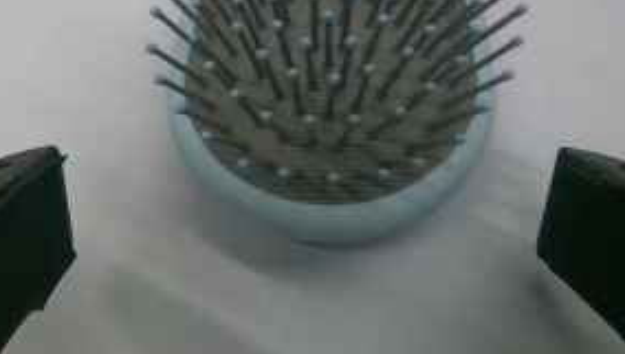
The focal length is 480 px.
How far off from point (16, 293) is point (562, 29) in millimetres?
138

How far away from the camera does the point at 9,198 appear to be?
66 mm

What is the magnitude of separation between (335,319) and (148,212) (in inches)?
1.88

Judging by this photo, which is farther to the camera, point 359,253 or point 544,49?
point 544,49

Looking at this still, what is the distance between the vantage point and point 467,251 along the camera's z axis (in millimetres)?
106

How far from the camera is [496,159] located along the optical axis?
4.52 inches

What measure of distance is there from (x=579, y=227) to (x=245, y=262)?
0.06 metres

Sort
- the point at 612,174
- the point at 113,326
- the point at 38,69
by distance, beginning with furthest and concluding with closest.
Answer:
the point at 38,69 → the point at 113,326 → the point at 612,174

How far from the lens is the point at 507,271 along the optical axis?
4.13 inches

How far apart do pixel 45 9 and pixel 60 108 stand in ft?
0.12

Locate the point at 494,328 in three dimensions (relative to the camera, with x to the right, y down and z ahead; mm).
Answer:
(35, 30, 100)

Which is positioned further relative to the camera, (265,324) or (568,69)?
(568,69)

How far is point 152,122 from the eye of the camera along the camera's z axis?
4.61 inches

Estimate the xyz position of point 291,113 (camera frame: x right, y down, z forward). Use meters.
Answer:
(-0.004, -0.012, 0.090)

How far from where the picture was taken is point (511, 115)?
119mm

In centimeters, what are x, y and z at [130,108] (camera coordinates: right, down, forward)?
(-4.7, -1.8, 11.8)

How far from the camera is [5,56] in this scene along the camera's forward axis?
0.406ft

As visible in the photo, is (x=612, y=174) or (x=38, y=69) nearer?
(x=612, y=174)

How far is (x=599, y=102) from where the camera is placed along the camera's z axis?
121 mm

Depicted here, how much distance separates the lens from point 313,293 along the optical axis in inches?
4.01

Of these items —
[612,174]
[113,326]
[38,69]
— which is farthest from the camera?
[38,69]

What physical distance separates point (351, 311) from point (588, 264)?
0.141ft
